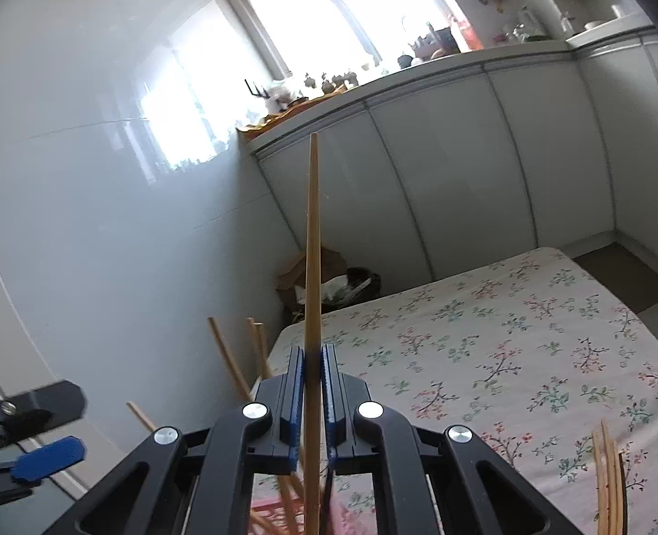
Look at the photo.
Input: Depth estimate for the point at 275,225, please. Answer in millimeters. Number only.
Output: 898
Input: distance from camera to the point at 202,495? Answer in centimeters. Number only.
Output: 4.0
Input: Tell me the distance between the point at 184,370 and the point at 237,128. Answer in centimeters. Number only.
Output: 76.0
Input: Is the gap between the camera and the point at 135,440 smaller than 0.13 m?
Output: Nope.
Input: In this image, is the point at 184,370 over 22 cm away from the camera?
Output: Yep.
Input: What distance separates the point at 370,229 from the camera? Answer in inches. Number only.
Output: 35.7
